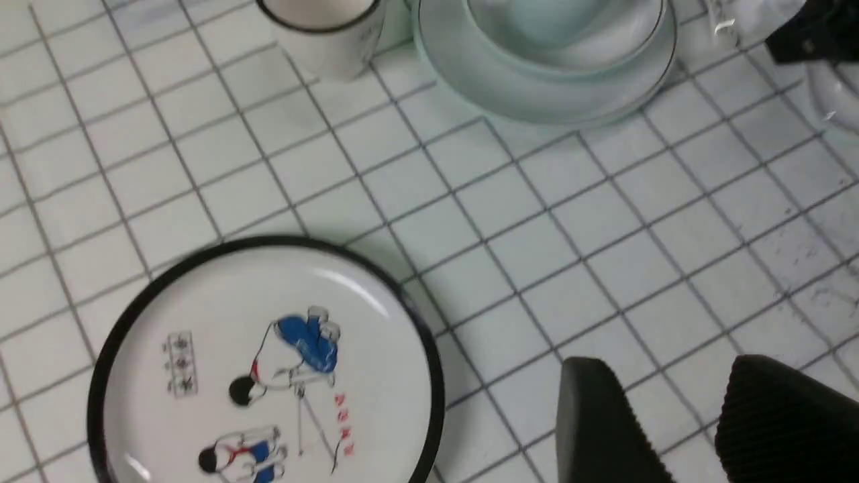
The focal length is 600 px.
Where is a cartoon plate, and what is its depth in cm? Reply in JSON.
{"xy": [376, 315], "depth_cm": 35.2}
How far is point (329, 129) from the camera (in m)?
0.41
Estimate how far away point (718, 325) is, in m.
0.37
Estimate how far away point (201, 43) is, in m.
0.42
